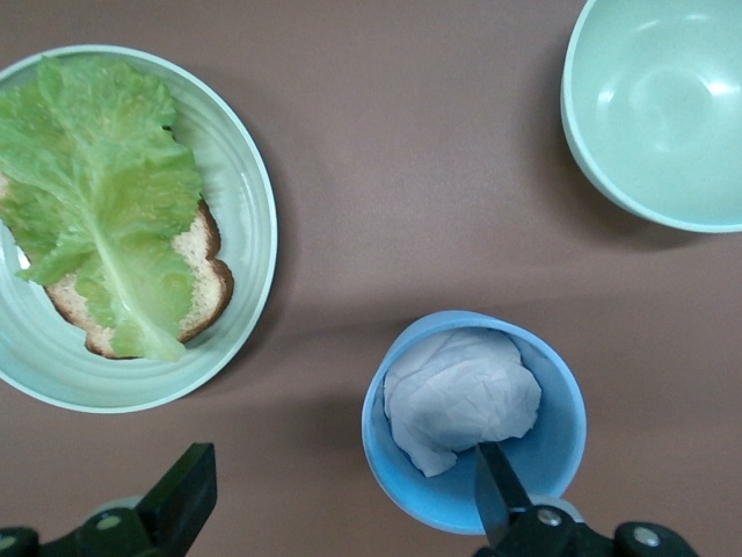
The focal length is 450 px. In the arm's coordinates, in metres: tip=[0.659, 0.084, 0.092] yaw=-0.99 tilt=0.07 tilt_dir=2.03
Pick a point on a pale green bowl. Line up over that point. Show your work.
Pale green bowl: pixel (662, 116)
Going straight down, the gripper lands at: (369, 375)
Offset right in the image: about 0.160 m
Offset up in the image: about 0.140 m
Image right, in the arm's axes = (cos(yaw), sin(yaw)) = (cos(-0.99), sin(-0.99)) = (0.549, -0.836)
Image up, in the arm's axes = (-sin(yaw), cos(yaw)) = (0.836, 0.549)
Move = offset right * image right + offset up * image up = 0.160 * (0.549, -0.836) + 0.140 * (0.836, 0.549) = (0.205, -0.057) m
Target = tip + move = (0.659, 0.084) + (0.205, -0.057) = (0.864, 0.027) m
Distance to move = sqrt(0.205^2 + (-0.057)^2) = 0.213 m
Lined up before moving (within 0.02 m)? 0.213 >= 0.02, so no
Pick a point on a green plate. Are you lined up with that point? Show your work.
Green plate: pixel (251, 197)
Going straight down, the gripper lands at: (369, 375)
Offset right in the image: about -0.064 m
Offset up in the image: about 0.104 m
Image right, in the arm's axes = (cos(yaw), sin(yaw)) = (cos(-0.99), sin(-0.99)) = (0.549, -0.836)
Image up, in the arm's axes = (-sin(yaw), cos(yaw)) = (0.836, 0.549)
Move = offset right * image right + offset up * image up = -0.064 * (0.549, -0.836) + 0.104 * (0.836, 0.549) = (0.052, 0.111) m
Target = tip + move = (0.659, 0.084) + (0.052, 0.111) = (0.711, 0.195) m
Distance to move = sqrt(0.052^2 + 0.111^2) = 0.123 m
Lined up (within 0.02 m)? 0.123 >= 0.02, so no
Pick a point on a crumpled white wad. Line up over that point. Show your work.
Crumpled white wad: pixel (462, 396)
Going straight down, the gripper lands at: (369, 375)
Offset right in the image: about 0.047 m
Offset up in the image: about 0.006 m, ignoring height (the point only appears below the landing spot because of the viewpoint)
Image right, in the arm's axes = (cos(yaw), sin(yaw)) = (cos(-0.99), sin(-0.99)) = (0.549, -0.836)
Image up, in the arm's axes = (-sin(yaw), cos(yaw)) = (0.836, 0.549)
Move = offset right * image right + offset up * image up = 0.047 * (0.549, -0.836) + 0.006 * (0.836, 0.549) = (0.031, -0.036) m
Target = tip + move = (0.659, 0.084) + (0.031, -0.036) = (0.690, 0.048) m
Distance to move = sqrt(0.031^2 + (-0.036)^2) = 0.048 m
Lined up before moving (within 0.02 m)? 0.048 >= 0.02, so no
